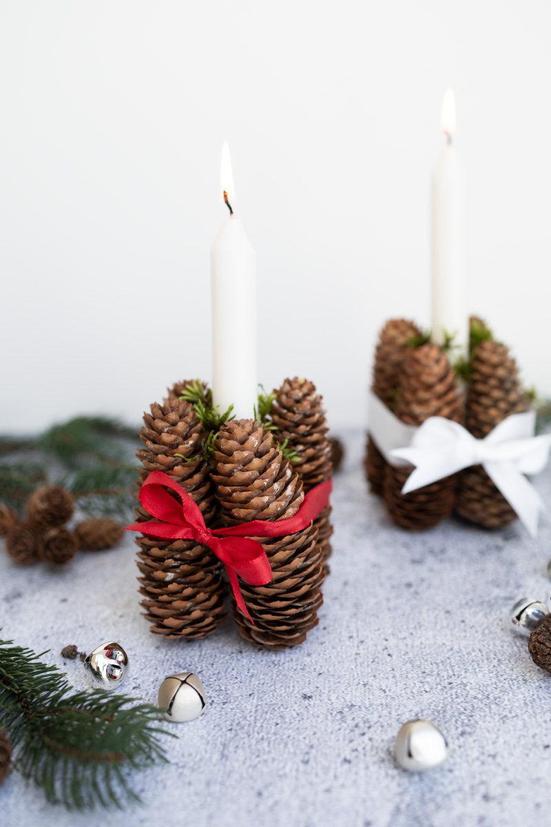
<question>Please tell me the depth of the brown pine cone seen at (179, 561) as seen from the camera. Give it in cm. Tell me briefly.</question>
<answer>Maybe 40.2 centimetres.</answer>
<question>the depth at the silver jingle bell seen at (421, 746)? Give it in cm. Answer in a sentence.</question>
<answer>It's about 32.8 centimetres away.</answer>
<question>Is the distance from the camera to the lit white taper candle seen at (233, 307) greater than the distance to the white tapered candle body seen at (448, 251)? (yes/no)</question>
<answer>No</answer>
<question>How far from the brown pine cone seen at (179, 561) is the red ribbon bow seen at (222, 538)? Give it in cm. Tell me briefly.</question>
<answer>2.8 centimetres or so.</answer>
